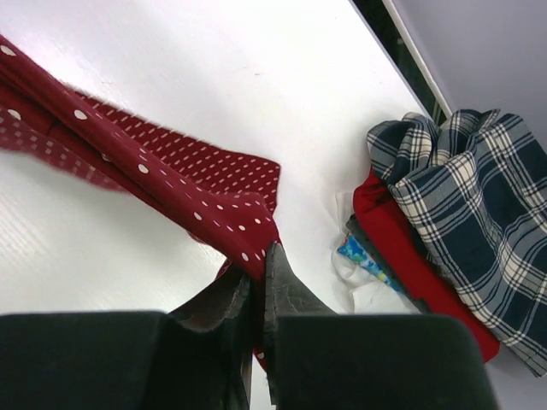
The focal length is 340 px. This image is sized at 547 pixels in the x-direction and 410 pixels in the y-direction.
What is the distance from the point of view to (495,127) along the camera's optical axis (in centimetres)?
38.9

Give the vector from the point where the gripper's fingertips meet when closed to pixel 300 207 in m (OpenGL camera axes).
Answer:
(0.040, 0.020, -0.324)

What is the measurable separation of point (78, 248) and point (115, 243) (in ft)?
0.130

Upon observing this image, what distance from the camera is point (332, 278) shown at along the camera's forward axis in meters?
0.492

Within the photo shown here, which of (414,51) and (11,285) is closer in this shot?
(11,285)

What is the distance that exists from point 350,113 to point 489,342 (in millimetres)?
362

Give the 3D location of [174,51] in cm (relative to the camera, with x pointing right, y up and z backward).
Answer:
(-12.4, 19.2, -41.4)

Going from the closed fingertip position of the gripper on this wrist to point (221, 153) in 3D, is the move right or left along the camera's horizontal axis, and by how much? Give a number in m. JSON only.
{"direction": "left", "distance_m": 0.063}

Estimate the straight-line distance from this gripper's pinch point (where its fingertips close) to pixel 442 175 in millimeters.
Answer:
286

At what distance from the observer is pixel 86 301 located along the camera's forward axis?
383mm

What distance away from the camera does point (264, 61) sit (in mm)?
454

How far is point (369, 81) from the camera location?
511 mm

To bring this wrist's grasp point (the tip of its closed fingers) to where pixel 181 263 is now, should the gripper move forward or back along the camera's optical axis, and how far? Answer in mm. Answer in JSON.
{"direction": "forward", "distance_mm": 270}

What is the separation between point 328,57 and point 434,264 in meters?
0.320

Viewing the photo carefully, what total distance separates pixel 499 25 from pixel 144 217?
52.5cm

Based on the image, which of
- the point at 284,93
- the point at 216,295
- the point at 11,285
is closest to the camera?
the point at 216,295

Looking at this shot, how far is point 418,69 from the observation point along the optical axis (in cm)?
56.3

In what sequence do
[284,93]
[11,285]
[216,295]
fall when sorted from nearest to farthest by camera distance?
[216,295], [11,285], [284,93]

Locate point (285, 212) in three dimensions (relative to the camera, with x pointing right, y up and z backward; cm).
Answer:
(1.5, -0.7, -46.5)

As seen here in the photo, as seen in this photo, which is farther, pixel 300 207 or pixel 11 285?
pixel 300 207

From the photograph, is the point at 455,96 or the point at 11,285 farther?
the point at 455,96

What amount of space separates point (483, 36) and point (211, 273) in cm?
49.8

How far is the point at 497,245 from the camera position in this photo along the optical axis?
0.401 m

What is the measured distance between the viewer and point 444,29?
0.509 m

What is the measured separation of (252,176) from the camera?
0.443 m

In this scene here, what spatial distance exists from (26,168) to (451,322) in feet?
1.444

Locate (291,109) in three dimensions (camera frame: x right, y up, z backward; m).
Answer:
(0.022, 0.135, -0.467)
